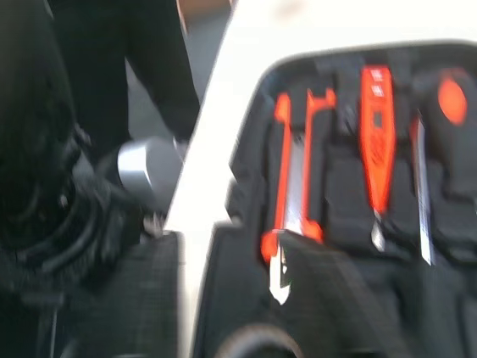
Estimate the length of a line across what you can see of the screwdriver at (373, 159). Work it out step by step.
Physical size: about 1.5 cm
Endpoints: (363, 159), (393, 159)
Apparent size = 393 - 363 = 30 px
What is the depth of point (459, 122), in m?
0.168
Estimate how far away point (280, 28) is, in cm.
29.7
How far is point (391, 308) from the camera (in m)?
0.135
